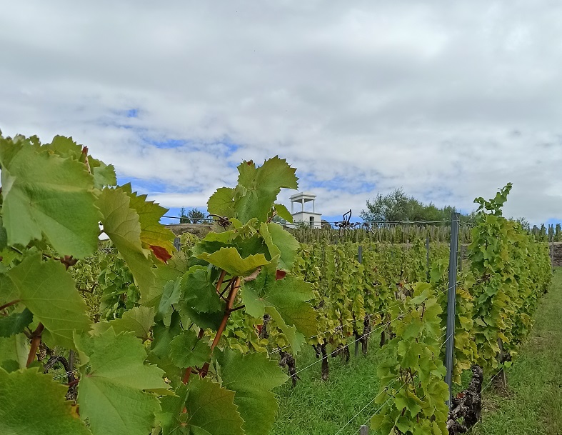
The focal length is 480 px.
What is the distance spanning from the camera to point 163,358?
1.08 metres

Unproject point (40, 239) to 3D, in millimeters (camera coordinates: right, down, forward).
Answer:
(-275, 25, 549)

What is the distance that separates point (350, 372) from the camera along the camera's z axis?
7.32 metres

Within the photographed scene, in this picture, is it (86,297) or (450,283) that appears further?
(86,297)

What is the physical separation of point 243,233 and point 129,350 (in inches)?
19.3

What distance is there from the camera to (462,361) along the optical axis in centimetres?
495

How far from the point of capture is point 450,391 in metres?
4.85

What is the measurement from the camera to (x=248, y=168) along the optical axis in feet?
4.06

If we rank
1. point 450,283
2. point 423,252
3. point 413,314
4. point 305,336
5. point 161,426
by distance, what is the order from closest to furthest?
point 161,426, point 305,336, point 413,314, point 450,283, point 423,252

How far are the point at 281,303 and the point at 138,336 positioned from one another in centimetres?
37

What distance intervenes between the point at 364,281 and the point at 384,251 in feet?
8.32

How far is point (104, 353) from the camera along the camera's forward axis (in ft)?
2.29

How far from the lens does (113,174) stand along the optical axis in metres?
0.84

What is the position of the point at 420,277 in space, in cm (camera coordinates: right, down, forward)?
(331, 142, 1140)

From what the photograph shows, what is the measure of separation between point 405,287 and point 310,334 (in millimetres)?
3282

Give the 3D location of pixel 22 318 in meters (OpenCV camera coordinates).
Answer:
(-0.36, 0.14, 0.67)

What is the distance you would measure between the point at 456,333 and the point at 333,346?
3355mm

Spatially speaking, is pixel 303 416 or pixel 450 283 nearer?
pixel 450 283

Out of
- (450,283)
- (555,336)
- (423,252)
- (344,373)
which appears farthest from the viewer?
(423,252)

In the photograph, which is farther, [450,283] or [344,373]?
[344,373]

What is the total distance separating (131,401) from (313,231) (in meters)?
15.3

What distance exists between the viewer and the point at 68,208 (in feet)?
1.90

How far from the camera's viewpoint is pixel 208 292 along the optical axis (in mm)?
1071
